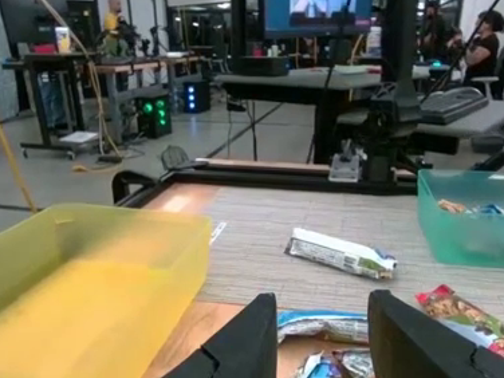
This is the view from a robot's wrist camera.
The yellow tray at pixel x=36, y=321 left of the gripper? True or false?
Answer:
True.
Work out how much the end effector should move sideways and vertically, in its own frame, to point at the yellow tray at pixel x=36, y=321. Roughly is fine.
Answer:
To center the yellow tray at pixel x=36, y=321 on the tool axis, the gripper moves 23 cm to the left and 16 cm down.
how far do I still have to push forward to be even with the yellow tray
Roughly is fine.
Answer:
Counting only the direction the gripper points, the yellow tray is ahead of the jaw tips by 25 cm.
